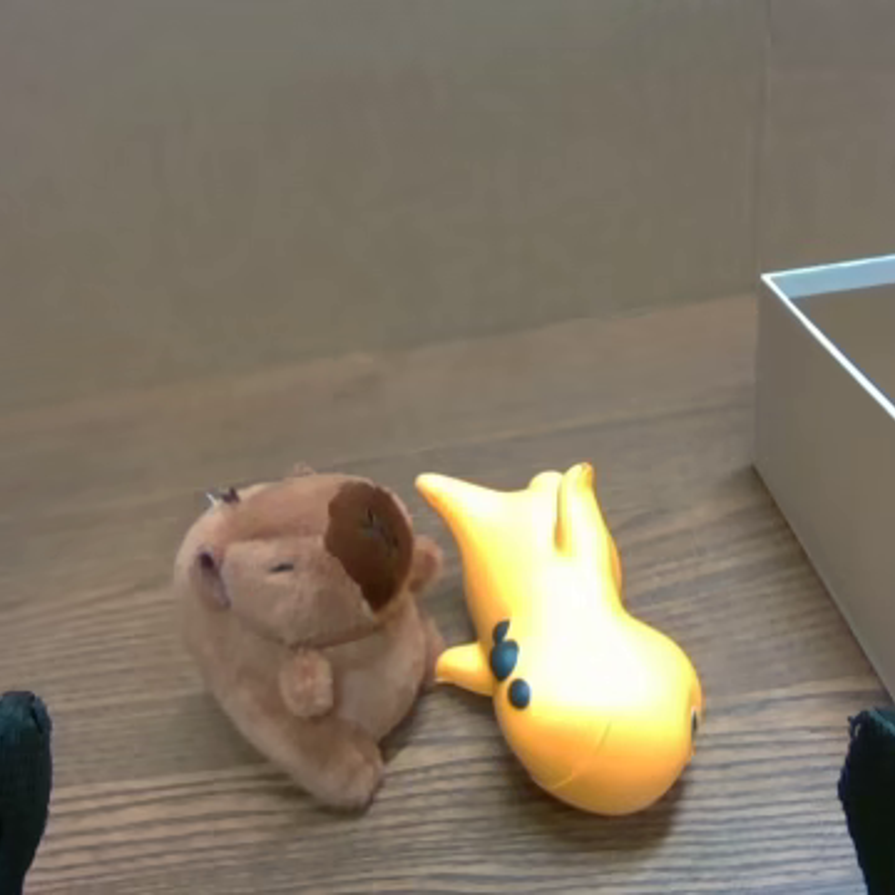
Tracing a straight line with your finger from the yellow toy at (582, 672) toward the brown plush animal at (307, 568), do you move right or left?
left
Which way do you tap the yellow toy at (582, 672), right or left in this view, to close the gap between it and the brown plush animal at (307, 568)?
left
